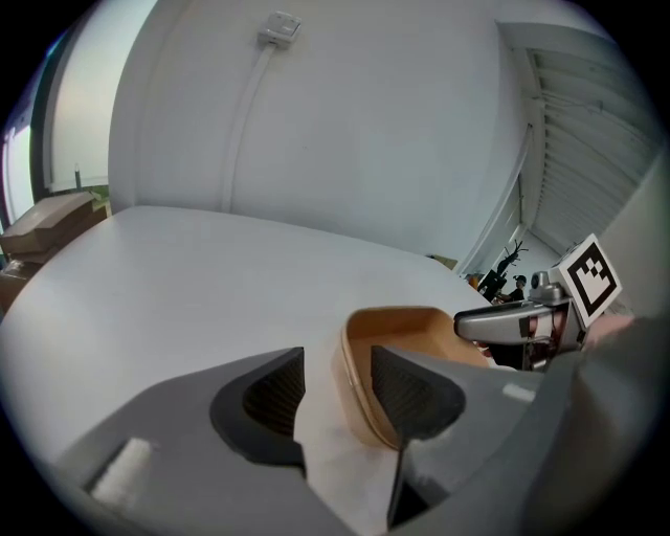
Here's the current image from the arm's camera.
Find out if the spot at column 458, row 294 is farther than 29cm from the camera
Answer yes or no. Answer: yes
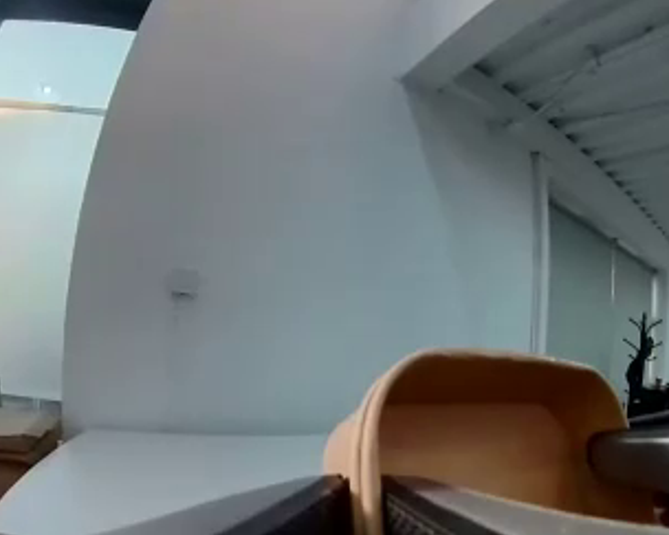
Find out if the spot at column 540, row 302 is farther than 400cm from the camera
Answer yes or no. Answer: no
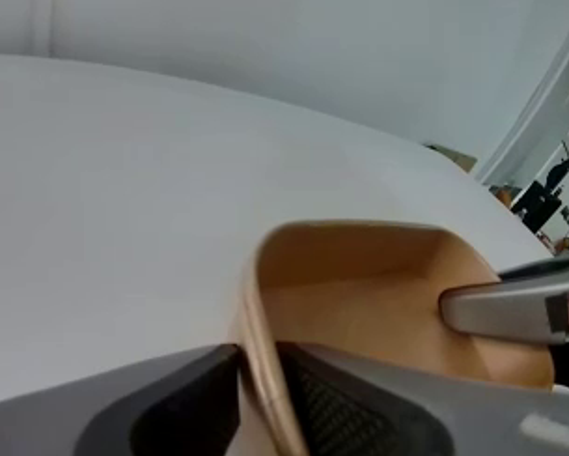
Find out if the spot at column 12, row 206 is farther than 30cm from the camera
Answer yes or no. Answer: no
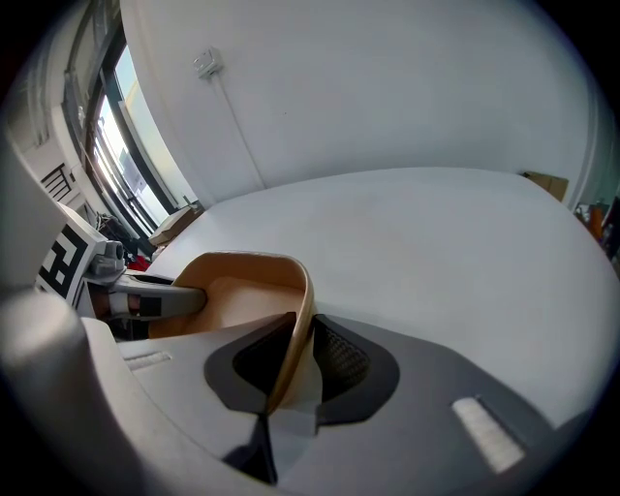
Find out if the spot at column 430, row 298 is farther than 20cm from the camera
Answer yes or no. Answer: no
